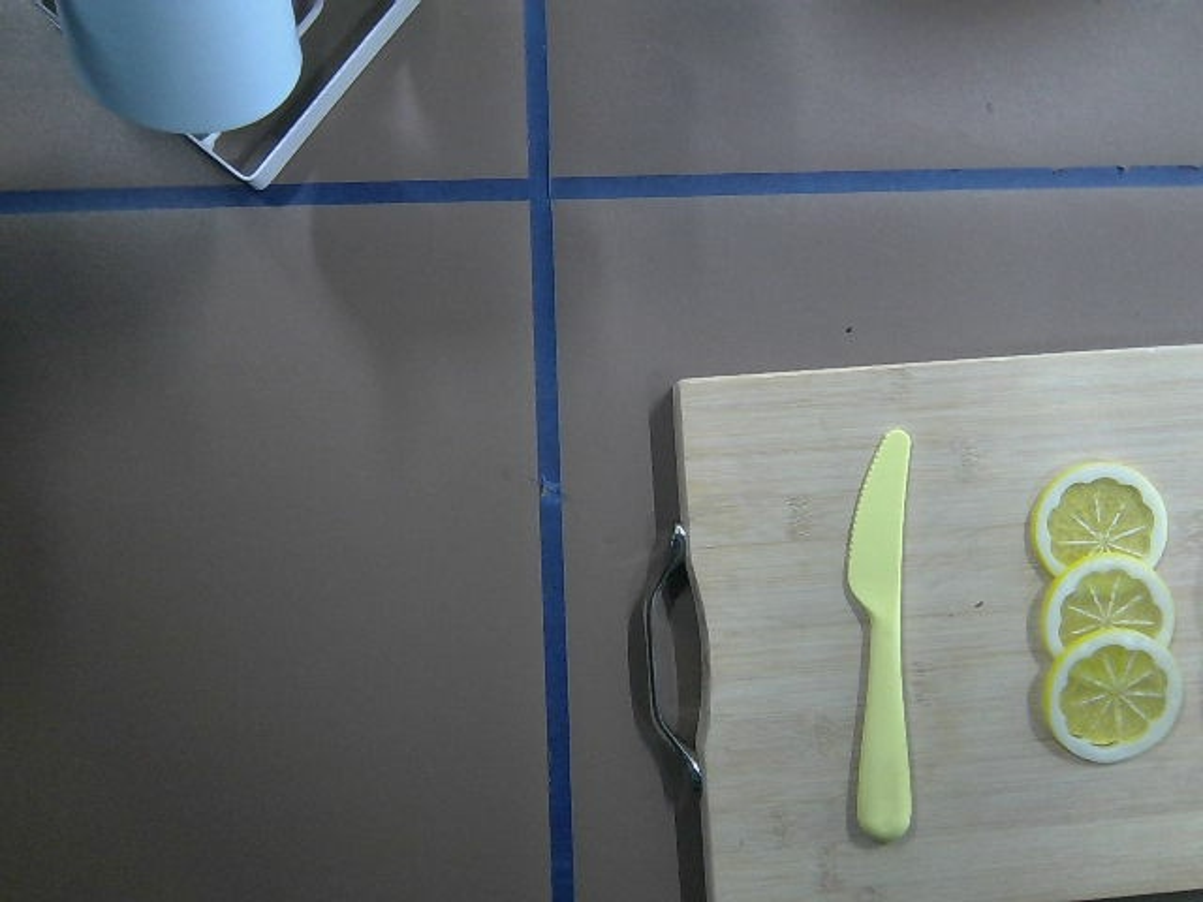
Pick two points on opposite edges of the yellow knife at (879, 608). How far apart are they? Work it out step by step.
Physical span: about 16.7 cm
Endpoints: (879, 442), (879, 839)
Span in the image = 839 - 442 = 397 px
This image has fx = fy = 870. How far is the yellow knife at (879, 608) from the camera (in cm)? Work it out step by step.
Distance from the camera = focal length * physical span / span in the image = 870 * 16.7 / 397 = 36.6 cm
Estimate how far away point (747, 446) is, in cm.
37.5
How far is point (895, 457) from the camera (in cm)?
37.7
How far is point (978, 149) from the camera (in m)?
0.395
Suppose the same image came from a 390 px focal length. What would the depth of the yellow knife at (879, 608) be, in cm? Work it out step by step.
Distance from the camera = focal length * physical span / span in the image = 390 * 16.7 / 397 = 16.4 cm
